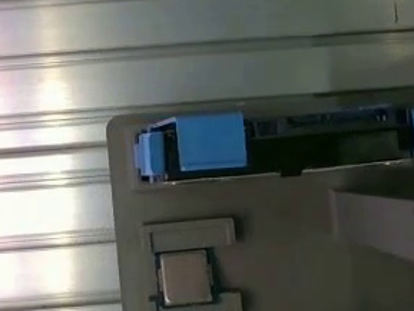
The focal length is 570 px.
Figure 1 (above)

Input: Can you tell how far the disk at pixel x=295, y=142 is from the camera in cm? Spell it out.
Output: twenty-three centimetres
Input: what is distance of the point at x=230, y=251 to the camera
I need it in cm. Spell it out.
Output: thirty-seven centimetres
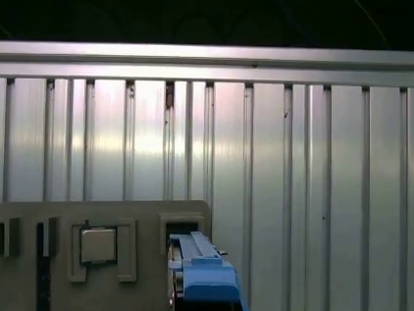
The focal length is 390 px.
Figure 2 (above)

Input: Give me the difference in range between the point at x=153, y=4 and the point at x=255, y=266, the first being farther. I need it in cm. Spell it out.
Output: eighty-seven centimetres
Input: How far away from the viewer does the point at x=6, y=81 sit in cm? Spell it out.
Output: thirty-eight centimetres
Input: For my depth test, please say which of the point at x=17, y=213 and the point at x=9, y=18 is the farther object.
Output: the point at x=9, y=18
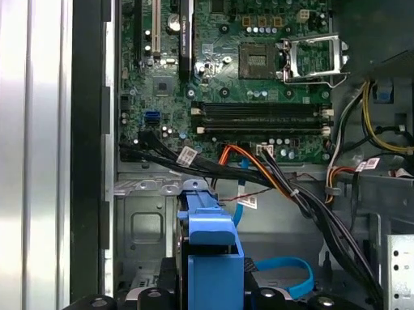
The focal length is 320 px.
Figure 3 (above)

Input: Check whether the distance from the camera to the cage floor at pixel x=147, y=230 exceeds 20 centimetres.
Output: yes
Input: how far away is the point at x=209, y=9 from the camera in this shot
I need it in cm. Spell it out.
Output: thirty-seven centimetres
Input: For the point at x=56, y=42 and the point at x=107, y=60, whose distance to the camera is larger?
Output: the point at x=56, y=42
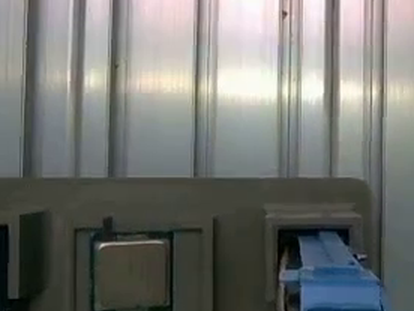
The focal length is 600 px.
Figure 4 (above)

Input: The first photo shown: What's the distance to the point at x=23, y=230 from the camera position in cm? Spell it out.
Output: thirty-seven centimetres
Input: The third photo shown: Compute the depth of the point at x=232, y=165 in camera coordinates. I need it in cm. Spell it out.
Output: thirty-five centimetres
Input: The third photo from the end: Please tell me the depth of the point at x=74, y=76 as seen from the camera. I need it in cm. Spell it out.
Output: thirty-nine centimetres
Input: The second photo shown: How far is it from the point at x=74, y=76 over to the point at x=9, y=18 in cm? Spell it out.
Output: one hundred two centimetres
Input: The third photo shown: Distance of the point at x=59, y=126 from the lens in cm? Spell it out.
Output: thirty-seven centimetres
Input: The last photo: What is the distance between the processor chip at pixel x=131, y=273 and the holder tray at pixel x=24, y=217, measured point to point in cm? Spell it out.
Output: five centimetres
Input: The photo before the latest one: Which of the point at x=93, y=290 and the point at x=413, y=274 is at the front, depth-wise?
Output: the point at x=93, y=290
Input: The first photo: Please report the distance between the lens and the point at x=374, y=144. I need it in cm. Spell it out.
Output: twenty-three centimetres
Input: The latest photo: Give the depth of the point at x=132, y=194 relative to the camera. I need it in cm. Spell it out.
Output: twenty-nine centimetres
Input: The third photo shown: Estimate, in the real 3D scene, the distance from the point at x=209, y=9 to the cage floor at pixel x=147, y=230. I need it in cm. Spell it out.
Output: twenty-seven centimetres
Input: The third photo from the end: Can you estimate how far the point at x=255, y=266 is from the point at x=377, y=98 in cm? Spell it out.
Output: twenty-one centimetres
